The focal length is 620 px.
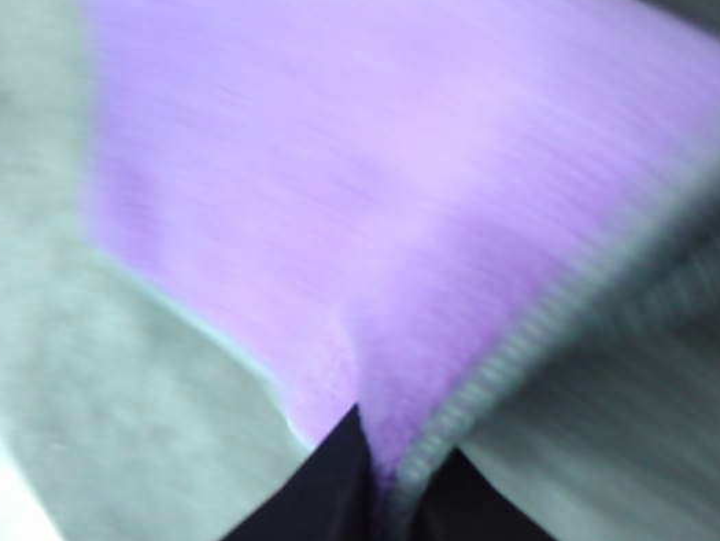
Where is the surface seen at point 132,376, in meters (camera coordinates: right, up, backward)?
(-0.093, -0.044, -0.260)

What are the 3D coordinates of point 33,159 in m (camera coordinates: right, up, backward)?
(-0.163, 0.055, -0.318)

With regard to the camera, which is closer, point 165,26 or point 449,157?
point 449,157

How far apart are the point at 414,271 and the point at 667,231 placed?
57 millimetres

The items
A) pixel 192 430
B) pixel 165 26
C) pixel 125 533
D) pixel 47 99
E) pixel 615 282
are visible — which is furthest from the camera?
pixel 47 99

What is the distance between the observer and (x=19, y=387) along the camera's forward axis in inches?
13.59

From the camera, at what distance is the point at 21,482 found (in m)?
0.35

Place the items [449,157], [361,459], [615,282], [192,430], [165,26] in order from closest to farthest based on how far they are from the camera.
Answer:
[361,459] → [615,282] → [449,157] → [165,26] → [192,430]

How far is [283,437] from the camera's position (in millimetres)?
197

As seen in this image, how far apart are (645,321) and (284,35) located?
0.12 meters

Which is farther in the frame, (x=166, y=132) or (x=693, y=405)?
(x=166, y=132)

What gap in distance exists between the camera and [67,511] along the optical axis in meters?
0.31

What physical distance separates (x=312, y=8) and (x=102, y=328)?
0.574 ft

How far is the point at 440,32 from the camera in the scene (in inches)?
5.67

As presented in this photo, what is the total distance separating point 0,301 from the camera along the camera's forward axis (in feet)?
1.18

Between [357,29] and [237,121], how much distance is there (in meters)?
0.05

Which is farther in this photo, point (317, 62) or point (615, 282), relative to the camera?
point (317, 62)

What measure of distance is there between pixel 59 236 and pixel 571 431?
0.849 feet

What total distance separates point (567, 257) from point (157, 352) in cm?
17.6

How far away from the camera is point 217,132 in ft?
0.66

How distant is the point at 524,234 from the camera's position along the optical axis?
0.13 metres

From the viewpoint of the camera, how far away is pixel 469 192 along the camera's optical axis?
0.14 meters

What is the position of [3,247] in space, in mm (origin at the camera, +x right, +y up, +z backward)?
(-196, 13, -352)
